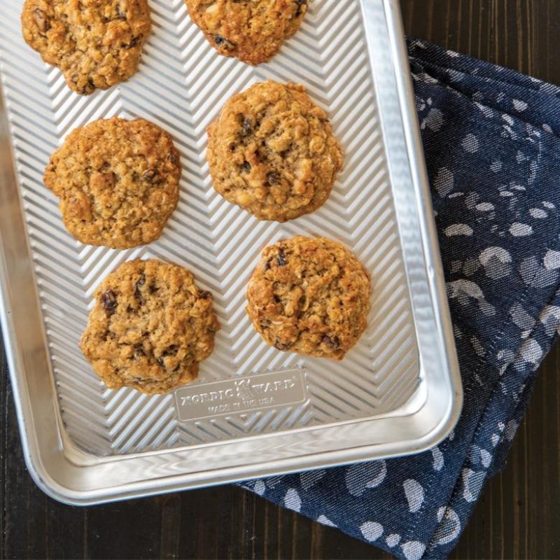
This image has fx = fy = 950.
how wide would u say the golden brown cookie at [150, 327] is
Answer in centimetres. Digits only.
7.8

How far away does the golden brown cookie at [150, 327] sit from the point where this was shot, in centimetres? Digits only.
52.7

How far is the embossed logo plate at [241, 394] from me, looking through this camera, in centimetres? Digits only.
55.3

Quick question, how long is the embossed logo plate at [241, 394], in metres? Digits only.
0.076

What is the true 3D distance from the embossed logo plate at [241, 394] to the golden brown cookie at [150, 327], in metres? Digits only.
0.069

